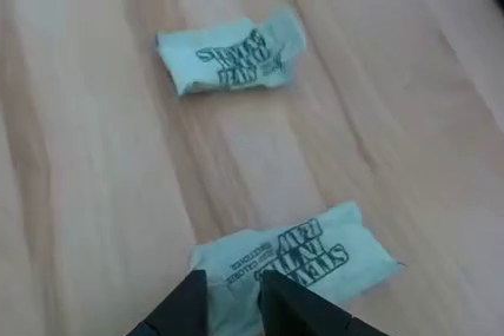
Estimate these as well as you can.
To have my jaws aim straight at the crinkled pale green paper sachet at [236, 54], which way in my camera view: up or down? Up.
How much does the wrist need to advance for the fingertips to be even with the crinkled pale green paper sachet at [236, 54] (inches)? 2.0 in.
